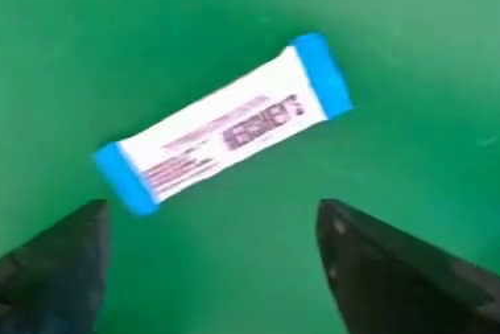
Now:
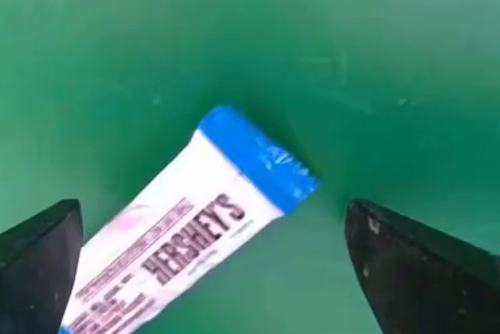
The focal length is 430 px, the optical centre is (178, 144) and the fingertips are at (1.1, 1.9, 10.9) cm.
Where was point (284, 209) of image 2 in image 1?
[328, 116]
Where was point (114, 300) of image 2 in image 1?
[188, 157]
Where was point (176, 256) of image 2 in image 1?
[246, 132]
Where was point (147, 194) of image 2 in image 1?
[237, 84]
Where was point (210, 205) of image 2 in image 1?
[283, 100]
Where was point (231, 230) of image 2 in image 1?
[290, 122]
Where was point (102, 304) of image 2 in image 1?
[178, 158]
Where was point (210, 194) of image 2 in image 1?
[285, 93]
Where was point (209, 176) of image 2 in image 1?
[288, 80]
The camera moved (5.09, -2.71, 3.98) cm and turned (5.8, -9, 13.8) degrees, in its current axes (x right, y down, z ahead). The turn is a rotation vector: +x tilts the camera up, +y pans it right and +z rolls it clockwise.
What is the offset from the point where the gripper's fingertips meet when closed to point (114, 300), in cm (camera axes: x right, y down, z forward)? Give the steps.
Match in image 1: (188, 157)
Lens distortion: small
Corrected for the turn = (188, 157) rotated by (-5.8, 9, -13.8) degrees = (264, 190)
Disparity in x = 264 − 114 = 150 px
Pixels from centre = 264 − 178 = 86 px
Depth = (focal length × move right − pixels from centre × move ahead) / disparity = (430 × 5.09 − 86 × 3.98) / 150 = (2188.7 − 342.28) / 150 = 1846.42 / 150 = 12.3 cm
Right of the camera = (x − centre x) × depth / focal length = (114 − 178) × 12.3 / 430 = -1.8 cm
Down from the camera = (y − centre y) × depth / focal length = (300 − 144) × 12.3 / 430 = 4.5 cm
From the fingertips = (right, down, depth) − fingertips = (-1.8, 4.5, 12.3) − (1.1, 1.9, 10.9) = (-2.9, 2.6, 1.4) cm
Would closing now pinch that exact spot? no
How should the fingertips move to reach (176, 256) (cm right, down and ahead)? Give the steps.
Match in image 1: (246, 132)
Lens distortion: small
Corrected for the turn = (246, 132) rotated by (-5.8, 9, -13.8) degrees = (317, 151)
Disparity in x = 317 − 176 = 141 px
Pixels from centre = 317 − 178 = 139 px
Depth = (focal length × move right − pixels from centre × move ahead) / disparity = (430 × 5.09 − 139 × 3.98) / 141 = (2188.7 − 553.22) / 141 = 1635.48 / 141 = 11.6 cm
Right of the camera = (x − centre x) × depth / focal length = (176 − 178) × 11.6 / 430 = -0.1 cm
Down from the camera = (y − centre y) × depth / focal length = (256 − 144) × 11.6 / 430 = 3.0 cm
From the fingertips = (right, down, depth) − fingertips = (-0.1, 3.0, 11.6) − (1.1, 1.9, 10.9) = (-1.2, 1.1, 0.7) cm
Would closing now pinch that exact spot? maybe
